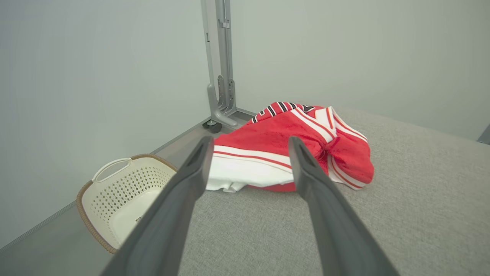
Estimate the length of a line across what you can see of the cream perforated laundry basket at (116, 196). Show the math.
Actual size ≈ 26.0 cm
Edge pixels: (90, 232), (148, 154)
Apparent size = √((148 − 90)² + (232 − 154)²) = 97 px
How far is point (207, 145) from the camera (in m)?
0.092
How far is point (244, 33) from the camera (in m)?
0.803
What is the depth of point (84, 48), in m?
0.462
